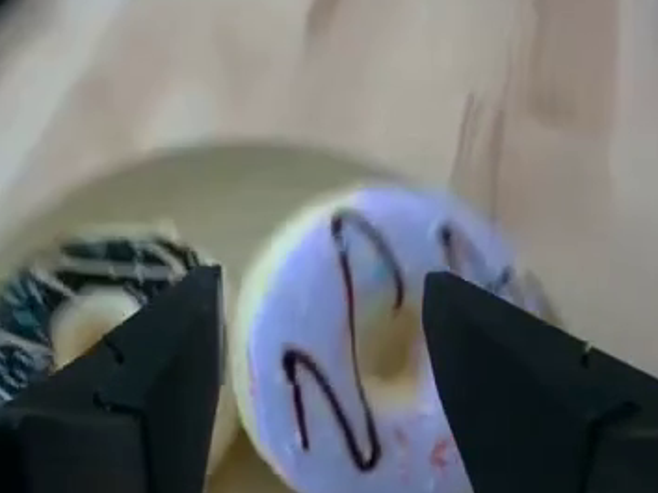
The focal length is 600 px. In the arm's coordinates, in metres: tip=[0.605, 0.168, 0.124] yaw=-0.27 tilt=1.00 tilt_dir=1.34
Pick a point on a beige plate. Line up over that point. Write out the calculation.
Beige plate: pixel (181, 194)
Spot straight below the gripper: (331, 370)
Offset right in the image ≈ -0.045 m
Offset up in the image ≈ 0.063 m
Image right, in the arm's axes = (cos(yaw), sin(yaw)) = (cos(-0.27), sin(-0.27)) = (0.964, -0.267)
Image up, in the arm's axes = (-sin(yaw), cos(yaw)) = (0.267, 0.964)
Move = offset right × image right + offset up × image up = -0.045 × (0.964, -0.267) + 0.063 × (0.267, 0.964) = (-0.027, 0.073) m
New position = tip + move = (0.605, 0.168) + (-0.027, 0.073) = (0.578, 0.241) m
Distance to move = √((-0.027)² + 0.073²) = 0.078 m
Lined up already (within 0.02 m)? 0.078 ≥ 0.02, so no
